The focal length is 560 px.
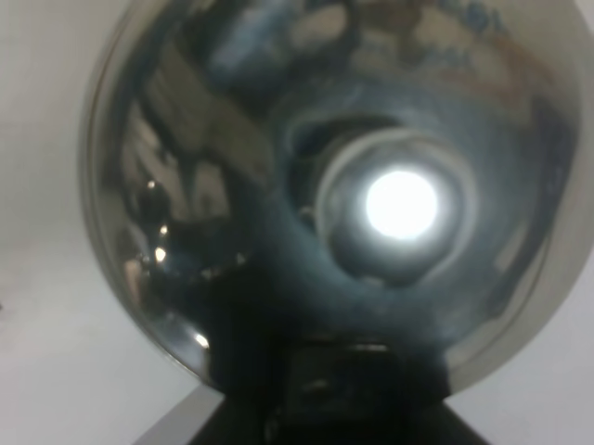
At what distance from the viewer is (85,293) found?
0.268 meters

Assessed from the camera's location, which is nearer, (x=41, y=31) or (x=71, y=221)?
(x=41, y=31)

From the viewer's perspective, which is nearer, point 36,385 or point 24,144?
point 24,144

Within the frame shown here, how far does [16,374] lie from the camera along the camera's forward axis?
11.22 inches

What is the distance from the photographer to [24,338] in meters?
0.267

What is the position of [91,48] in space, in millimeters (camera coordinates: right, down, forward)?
(-65, -55, 179)

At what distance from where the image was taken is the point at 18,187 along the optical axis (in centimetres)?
20.2

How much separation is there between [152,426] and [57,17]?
1.150ft

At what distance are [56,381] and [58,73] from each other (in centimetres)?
19.7

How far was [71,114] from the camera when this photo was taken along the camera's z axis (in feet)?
0.630

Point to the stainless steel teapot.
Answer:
(371, 185)

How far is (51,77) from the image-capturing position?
0.178 m

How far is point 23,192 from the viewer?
20.5 centimetres

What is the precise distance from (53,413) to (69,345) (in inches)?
2.77

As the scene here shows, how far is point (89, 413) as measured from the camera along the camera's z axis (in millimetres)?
364

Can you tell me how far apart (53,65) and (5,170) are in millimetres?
43

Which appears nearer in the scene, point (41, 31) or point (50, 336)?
point (41, 31)

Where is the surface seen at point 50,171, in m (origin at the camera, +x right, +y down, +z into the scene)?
(-0.089, -0.019, 0.205)
